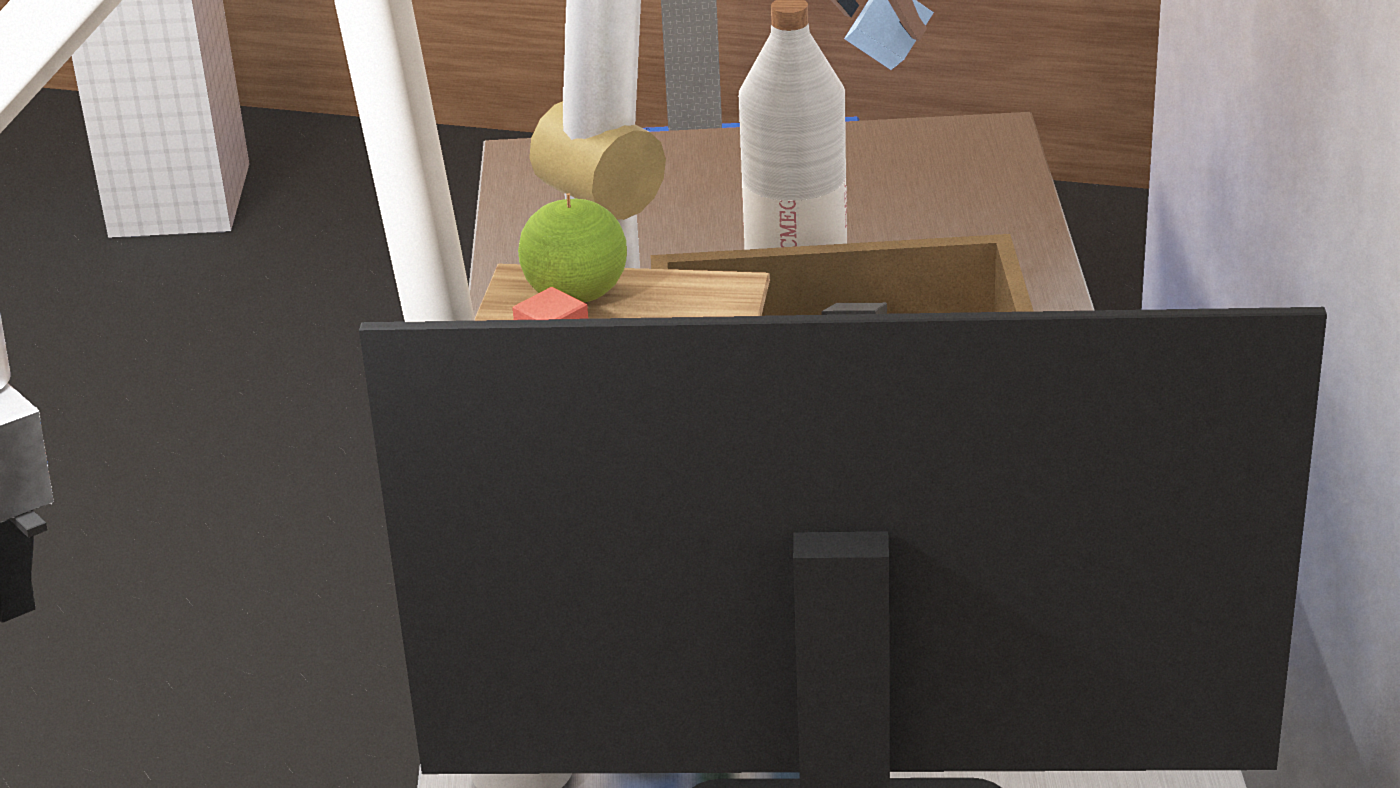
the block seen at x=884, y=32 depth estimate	2.2 m
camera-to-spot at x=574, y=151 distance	2.0 m
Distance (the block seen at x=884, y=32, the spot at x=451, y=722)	0.9 m
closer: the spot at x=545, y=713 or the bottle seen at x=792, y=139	The spot at x=545, y=713
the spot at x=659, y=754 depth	1.5 m
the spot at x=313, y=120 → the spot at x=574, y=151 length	2.7 m
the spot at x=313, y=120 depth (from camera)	4.6 m
